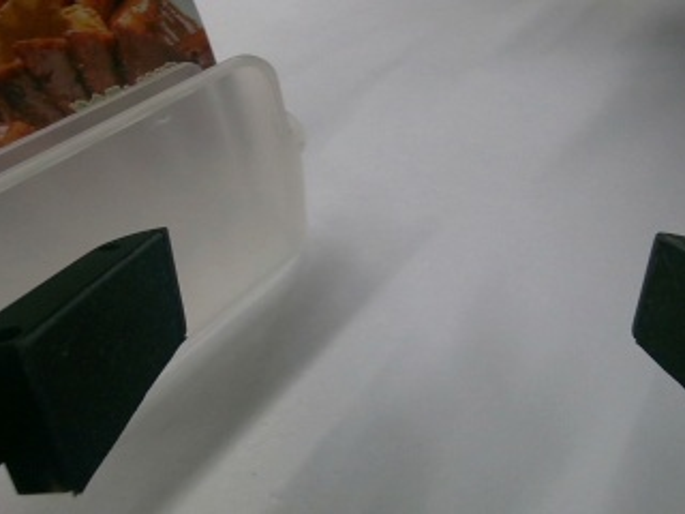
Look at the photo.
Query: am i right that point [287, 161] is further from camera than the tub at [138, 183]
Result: Yes.
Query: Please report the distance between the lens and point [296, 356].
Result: In camera coordinates, point [296, 356] has a depth of 16.5 cm.
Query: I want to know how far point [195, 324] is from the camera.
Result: The photo places point [195, 324] at a depth of 16.8 cm.
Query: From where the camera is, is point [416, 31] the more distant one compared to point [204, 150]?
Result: Yes.
